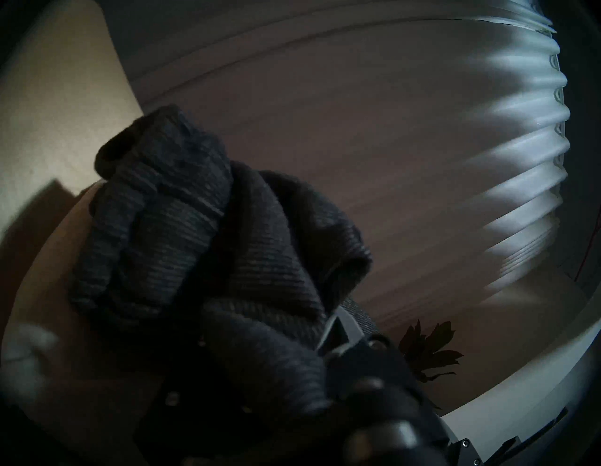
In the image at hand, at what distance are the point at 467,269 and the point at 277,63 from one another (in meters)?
1.530

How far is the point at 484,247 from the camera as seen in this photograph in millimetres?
1272

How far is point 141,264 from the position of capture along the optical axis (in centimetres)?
6.6

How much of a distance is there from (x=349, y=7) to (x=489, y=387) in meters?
2.084

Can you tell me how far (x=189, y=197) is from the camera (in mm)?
74

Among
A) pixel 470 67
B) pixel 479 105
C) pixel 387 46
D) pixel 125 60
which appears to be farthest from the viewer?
pixel 479 105

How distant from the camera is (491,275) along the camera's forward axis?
1.421 m

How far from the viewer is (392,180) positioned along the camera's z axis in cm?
94.7

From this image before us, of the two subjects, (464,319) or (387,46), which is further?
(464,319)

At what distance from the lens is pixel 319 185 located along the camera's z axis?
0.901 meters

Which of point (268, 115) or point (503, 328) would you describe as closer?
point (268, 115)

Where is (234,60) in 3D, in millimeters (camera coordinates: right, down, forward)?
(-186, -523, 642)

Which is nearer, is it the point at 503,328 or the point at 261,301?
the point at 261,301

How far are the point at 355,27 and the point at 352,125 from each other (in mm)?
325

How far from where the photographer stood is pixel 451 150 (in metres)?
0.936

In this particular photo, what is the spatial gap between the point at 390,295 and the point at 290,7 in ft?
4.530

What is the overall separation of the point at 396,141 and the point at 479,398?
112.4 cm

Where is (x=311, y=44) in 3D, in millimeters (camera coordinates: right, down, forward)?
(52, -594, 656)

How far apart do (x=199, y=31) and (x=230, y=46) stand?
0.104m

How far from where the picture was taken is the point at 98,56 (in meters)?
0.183

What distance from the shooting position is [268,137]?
2.556ft

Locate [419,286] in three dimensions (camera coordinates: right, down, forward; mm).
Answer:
(737, 327, 1297)

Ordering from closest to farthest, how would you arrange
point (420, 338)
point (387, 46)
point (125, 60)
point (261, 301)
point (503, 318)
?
point (261, 301), point (125, 60), point (387, 46), point (420, 338), point (503, 318)
